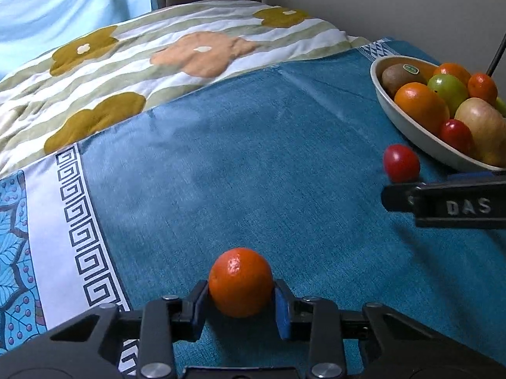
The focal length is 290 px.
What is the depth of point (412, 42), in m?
0.708
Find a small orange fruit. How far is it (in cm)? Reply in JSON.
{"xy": [241, 282], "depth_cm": 13.1}
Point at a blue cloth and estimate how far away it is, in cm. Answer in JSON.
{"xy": [57, 6], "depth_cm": 82.5}
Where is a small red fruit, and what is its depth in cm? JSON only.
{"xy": [402, 167], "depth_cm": 19.4}
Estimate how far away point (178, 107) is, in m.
0.263
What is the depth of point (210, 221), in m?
0.194
